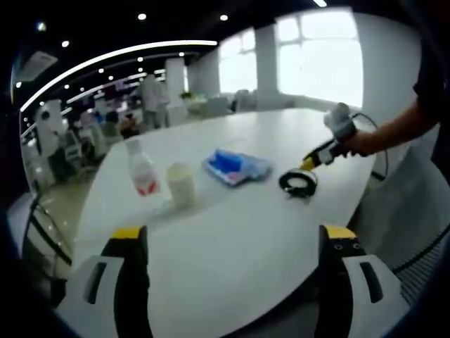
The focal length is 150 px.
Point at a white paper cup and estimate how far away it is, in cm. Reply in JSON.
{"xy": [178, 175], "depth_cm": 30.3}
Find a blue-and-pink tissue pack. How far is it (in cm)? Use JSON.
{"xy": [235, 168], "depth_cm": 42.7}
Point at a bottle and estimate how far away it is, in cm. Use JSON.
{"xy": [143, 174], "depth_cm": 25.0}
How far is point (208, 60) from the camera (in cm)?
433.1
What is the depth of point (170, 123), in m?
2.92
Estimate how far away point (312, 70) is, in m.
1.92
